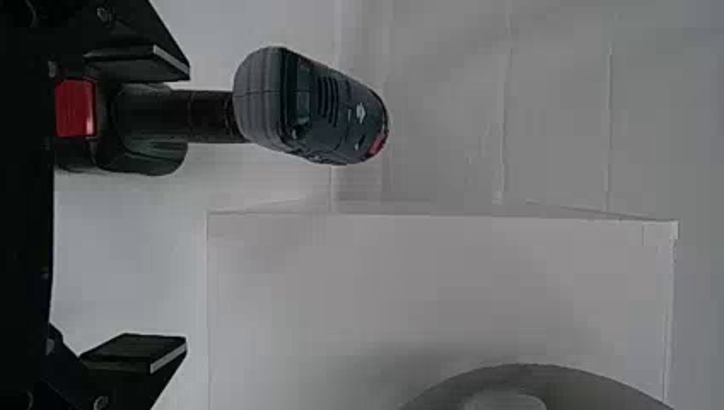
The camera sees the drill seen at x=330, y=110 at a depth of 0.167 metres.
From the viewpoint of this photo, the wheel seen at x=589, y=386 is 0.240 metres away.
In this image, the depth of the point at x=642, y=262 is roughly 0.295 metres.
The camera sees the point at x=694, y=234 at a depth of 0.810 metres.
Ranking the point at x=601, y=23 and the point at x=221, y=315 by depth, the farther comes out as the point at x=601, y=23.
